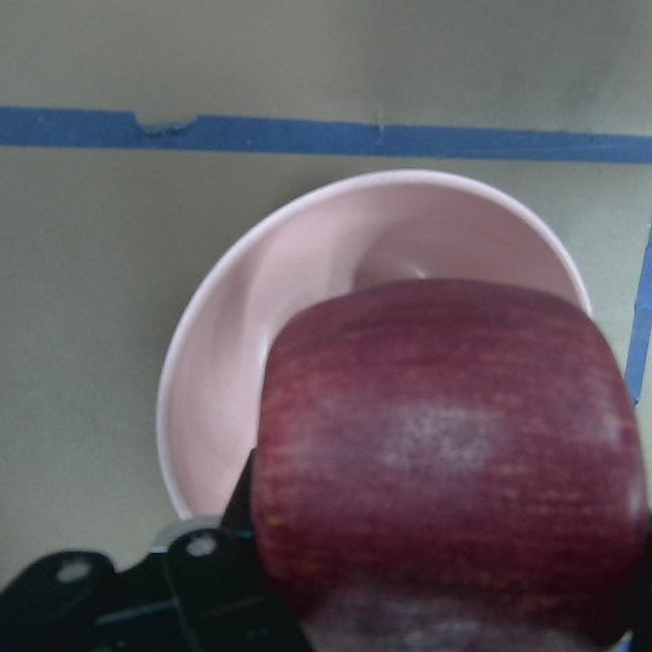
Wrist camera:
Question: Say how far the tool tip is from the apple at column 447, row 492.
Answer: 0.06m

